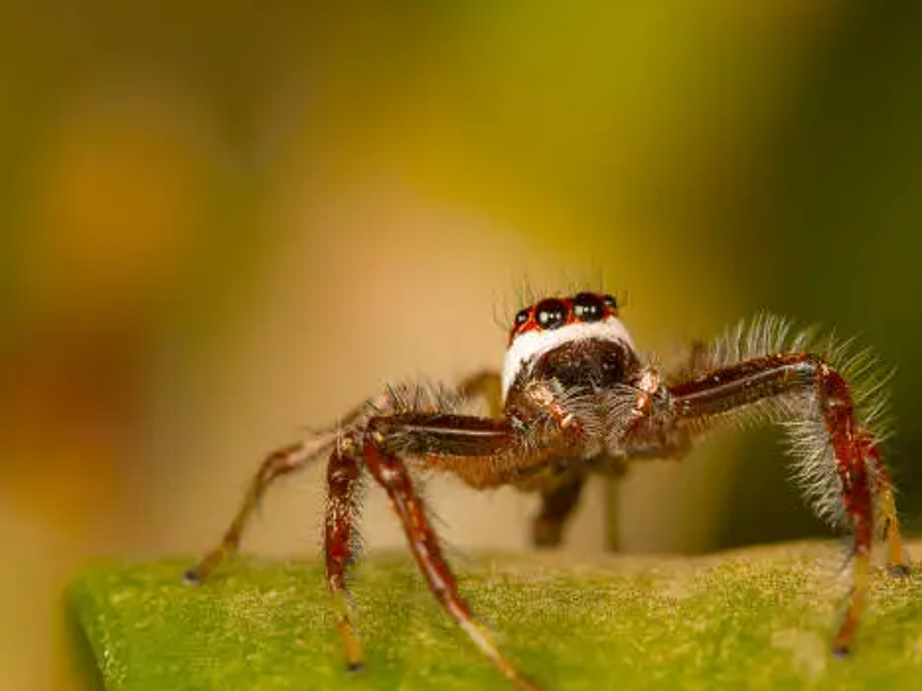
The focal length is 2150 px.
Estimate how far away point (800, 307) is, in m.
0.08
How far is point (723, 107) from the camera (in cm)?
8.3
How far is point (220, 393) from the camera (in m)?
0.08
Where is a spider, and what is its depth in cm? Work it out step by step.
Position in the image: (587, 435)
Endpoints: (249, 488), (877, 405)
Span in the image = sqrt((877 - 249)**2 + (488 - 405)**2) = 633 px
Real span ~ 1.8 cm
Depth = focal length * real span / span in the image = 2150 * 1.8 / 633 = 6.1 cm
